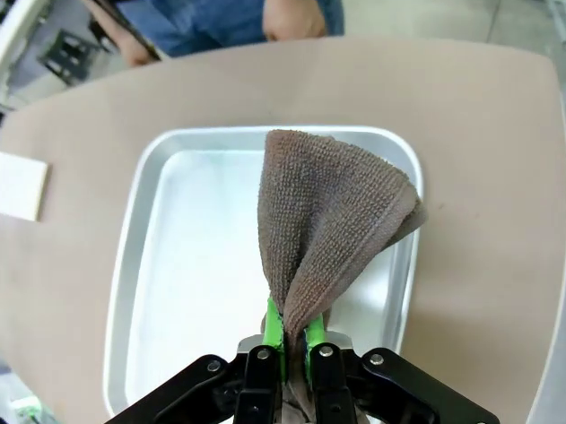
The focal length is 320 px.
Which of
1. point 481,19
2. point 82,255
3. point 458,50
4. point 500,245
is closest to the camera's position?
point 500,245

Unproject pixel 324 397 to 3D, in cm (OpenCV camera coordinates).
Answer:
(1.2, 5.2, 8.1)

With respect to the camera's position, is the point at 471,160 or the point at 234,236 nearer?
the point at 471,160

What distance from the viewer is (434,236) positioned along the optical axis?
0.25 meters

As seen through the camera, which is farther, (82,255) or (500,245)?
(82,255)

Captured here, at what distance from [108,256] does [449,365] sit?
39.6cm

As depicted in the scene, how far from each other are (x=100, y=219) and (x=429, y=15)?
4.603 feet

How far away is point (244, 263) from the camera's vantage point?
0.998 ft

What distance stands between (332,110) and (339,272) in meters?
0.23

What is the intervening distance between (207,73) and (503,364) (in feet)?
1.44

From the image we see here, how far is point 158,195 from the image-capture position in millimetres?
358

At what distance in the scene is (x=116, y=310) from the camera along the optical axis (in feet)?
1.06

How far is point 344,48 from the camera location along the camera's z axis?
31.4 cm

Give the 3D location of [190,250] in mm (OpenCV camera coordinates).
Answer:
(-95, 40, 329)

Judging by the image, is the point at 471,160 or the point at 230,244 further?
the point at 230,244

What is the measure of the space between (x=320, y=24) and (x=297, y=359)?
399 millimetres

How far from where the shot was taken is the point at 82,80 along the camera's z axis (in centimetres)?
206.6

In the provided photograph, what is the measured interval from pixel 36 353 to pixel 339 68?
63.3cm

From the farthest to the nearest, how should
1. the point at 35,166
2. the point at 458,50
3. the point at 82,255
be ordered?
1. the point at 35,166
2. the point at 82,255
3. the point at 458,50

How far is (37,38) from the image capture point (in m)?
2.52

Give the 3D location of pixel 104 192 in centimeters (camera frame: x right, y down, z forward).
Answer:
(-24.4, -2.8, 40.4)

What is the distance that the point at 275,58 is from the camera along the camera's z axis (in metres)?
0.34

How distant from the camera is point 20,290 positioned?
0.46 meters
